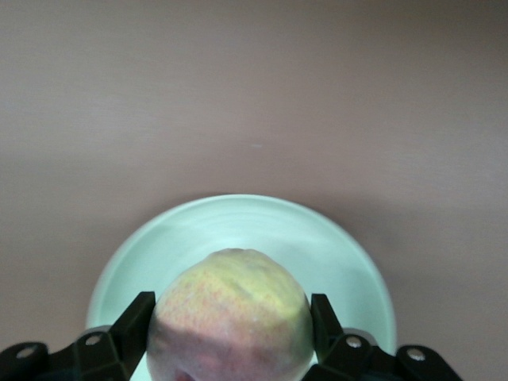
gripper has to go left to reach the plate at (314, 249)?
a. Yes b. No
b.
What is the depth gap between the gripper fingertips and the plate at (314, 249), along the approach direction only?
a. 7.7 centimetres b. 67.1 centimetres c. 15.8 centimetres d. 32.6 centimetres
a.
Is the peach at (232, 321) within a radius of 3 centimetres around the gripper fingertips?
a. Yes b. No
b.
